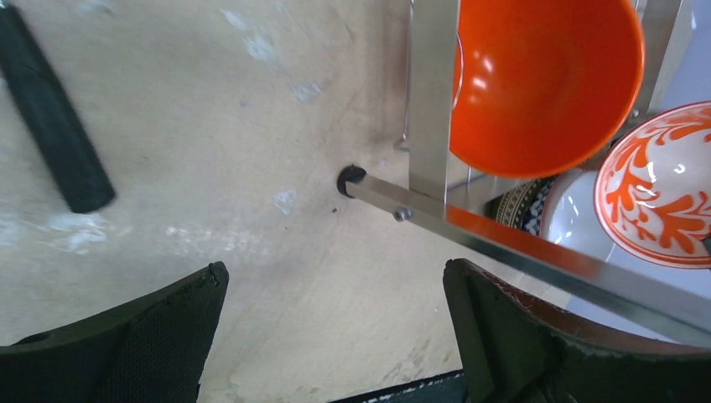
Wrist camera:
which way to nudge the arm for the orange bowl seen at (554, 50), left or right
right
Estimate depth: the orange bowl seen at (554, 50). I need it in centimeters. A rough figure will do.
20 cm
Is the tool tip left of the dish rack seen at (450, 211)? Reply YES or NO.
YES
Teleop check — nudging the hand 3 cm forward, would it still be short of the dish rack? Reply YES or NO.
YES
